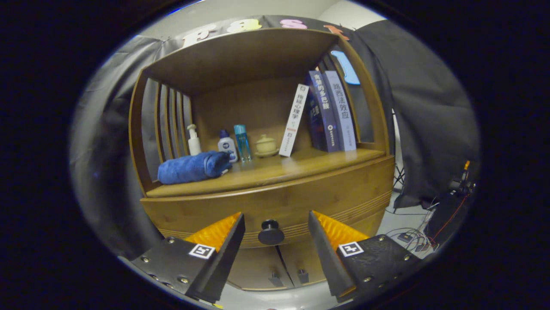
> Is pixel (276, 128) at less than 30 cm from the camera? Answer yes or no.
no
> Estimate how far from the lens pixel (247, 105) is. Give it in cm.
52.3
> Report the depth value at pixel (203, 165). Give it in cm.
25.8
